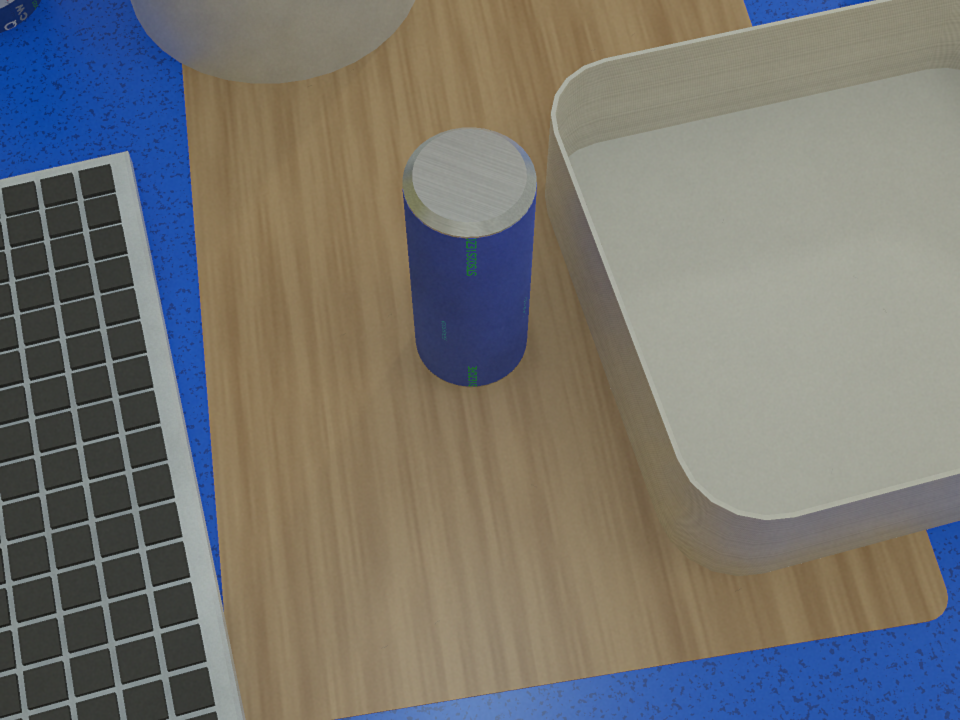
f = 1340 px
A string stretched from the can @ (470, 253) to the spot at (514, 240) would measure 1.9 cm.
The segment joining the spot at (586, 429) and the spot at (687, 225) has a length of 12.4 cm.
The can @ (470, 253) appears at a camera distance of 52.7 cm.
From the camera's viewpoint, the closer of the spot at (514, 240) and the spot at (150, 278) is the spot at (514, 240).
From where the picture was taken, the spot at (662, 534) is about 59.7 cm away.
